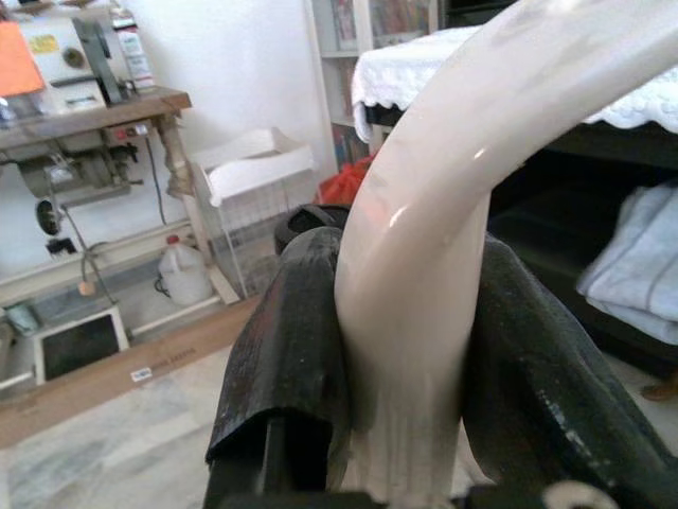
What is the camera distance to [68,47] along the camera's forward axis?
1065mm

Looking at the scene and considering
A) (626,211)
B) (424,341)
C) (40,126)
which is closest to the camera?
(424,341)

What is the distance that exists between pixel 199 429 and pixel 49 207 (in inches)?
26.61

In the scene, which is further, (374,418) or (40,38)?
(40,38)

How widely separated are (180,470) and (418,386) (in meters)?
1.087

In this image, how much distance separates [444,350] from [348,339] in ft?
0.047

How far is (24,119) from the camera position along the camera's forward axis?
113.3 cm

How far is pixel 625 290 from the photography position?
546 millimetres

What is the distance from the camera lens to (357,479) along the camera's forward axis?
2.92 inches

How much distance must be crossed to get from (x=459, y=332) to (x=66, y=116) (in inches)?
51.06

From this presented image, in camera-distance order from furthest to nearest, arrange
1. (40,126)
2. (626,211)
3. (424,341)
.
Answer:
(40,126) > (626,211) > (424,341)

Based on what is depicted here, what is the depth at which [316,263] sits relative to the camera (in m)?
0.076

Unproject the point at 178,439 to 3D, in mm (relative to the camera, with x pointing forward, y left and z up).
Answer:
(1037, 390, -464)

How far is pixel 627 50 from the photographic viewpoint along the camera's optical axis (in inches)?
2.47

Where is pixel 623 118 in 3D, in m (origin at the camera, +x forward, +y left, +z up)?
(0.575, -0.381, 0.174)

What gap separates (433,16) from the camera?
120.3cm

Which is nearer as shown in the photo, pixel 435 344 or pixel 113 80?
pixel 435 344

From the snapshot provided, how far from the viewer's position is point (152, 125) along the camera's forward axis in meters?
1.149

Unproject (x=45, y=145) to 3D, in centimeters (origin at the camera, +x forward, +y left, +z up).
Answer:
(108.1, 74.2, 25.7)

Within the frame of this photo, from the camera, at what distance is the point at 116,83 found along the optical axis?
3.724 feet

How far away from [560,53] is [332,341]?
0.182 ft

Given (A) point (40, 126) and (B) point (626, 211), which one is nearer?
(B) point (626, 211)
